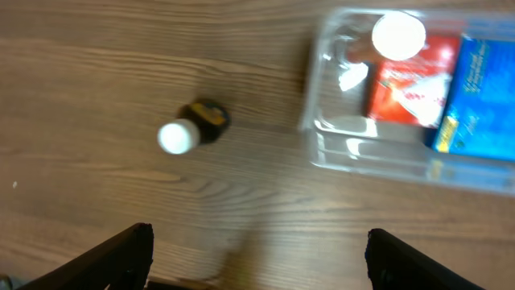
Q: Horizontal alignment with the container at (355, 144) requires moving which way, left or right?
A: Right
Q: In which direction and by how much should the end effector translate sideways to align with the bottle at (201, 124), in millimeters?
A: Left: 56mm
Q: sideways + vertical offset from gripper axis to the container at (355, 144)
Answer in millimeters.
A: Right: 120mm, down: 68mm
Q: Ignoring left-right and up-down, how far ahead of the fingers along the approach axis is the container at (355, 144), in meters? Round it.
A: 0.22m
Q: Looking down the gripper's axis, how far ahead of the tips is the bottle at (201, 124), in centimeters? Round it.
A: 17cm
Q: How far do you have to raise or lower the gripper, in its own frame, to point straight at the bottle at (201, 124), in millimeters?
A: Down: 23mm
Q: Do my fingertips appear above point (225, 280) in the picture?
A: Yes
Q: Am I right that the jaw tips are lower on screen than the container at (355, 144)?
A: Yes
